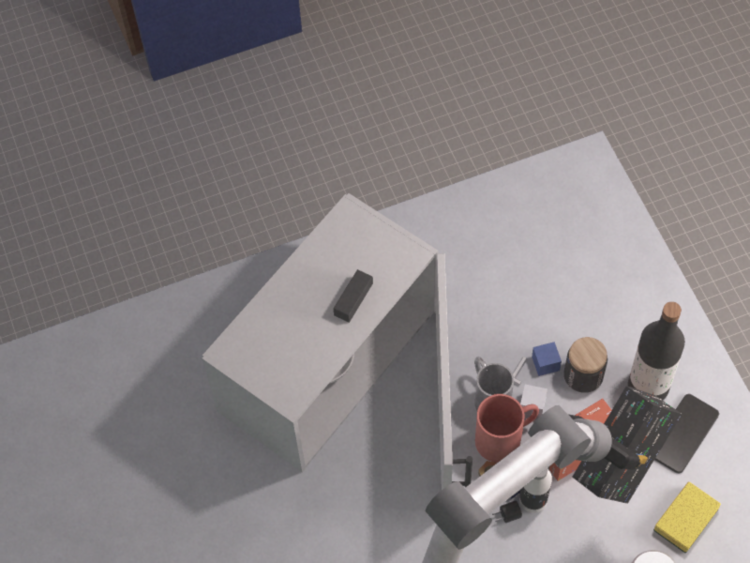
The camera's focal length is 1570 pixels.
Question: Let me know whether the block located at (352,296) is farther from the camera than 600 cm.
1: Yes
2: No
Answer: 2

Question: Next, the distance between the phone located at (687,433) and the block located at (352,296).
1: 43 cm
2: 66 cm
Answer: 2

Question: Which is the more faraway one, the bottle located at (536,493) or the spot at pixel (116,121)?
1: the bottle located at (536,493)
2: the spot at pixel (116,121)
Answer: 2

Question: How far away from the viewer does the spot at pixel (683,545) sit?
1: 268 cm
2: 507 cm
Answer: 1

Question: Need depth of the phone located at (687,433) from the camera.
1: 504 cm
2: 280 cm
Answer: 2

